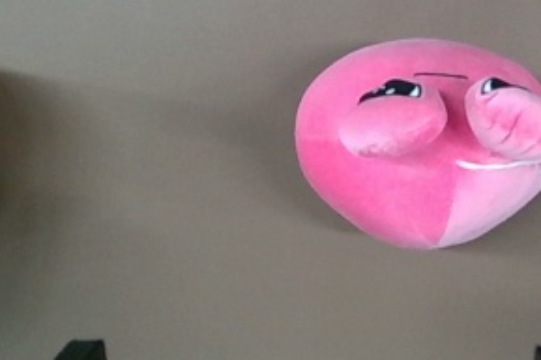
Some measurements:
(1) When the toy is dragged toward the photo's centre, which side of it trails, left or right?
Solution: right
(2) If this photo were cut into a left photo and a right photo, which one, right or left, would the toy mostly be missing from?
Solution: left
